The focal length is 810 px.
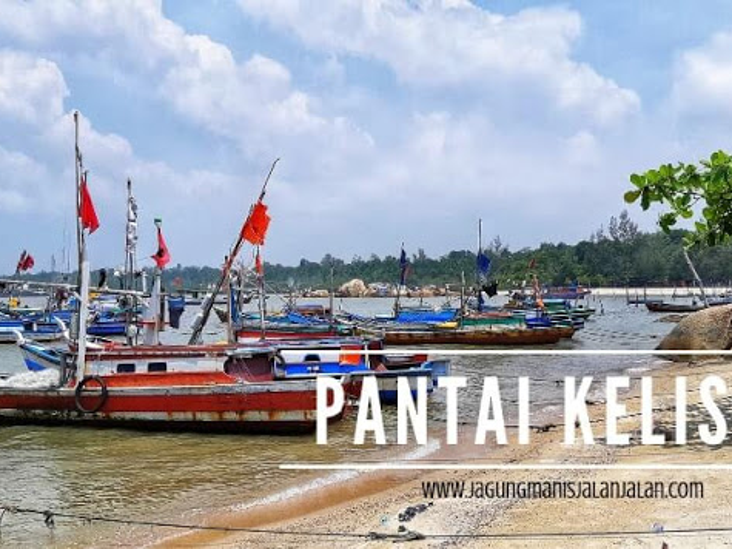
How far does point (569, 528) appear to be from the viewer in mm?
9103

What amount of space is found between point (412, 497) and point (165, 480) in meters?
5.36

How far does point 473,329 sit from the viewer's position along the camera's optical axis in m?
46.4

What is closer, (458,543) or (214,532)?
(458,543)

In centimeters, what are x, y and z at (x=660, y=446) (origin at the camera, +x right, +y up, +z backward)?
(473, -277, -1325)

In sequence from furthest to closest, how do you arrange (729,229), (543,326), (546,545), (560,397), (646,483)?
(543,326), (560,397), (729,229), (646,483), (546,545)

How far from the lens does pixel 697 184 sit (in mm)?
11510

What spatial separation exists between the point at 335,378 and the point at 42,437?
24.0ft

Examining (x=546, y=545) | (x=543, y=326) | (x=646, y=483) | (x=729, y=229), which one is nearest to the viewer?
(x=546, y=545)

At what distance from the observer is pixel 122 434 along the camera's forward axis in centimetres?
1953

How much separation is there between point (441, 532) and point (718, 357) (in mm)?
21882

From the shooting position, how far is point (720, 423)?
1365 centimetres

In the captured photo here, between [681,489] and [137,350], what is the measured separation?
14428 mm

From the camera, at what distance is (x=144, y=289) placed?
25.9 m

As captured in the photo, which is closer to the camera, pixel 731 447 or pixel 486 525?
pixel 486 525

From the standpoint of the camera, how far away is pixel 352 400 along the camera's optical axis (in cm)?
2197

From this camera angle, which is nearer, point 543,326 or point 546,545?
point 546,545

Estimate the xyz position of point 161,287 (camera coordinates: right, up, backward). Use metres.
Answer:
(-6.28, -0.40, -24.63)

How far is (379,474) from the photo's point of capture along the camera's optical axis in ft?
46.5

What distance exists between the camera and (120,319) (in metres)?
55.0

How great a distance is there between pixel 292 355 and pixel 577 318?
3518cm

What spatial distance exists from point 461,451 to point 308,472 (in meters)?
3.06

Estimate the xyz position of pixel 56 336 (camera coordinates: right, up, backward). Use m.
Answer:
(-20.16, -4.06, -52.03)
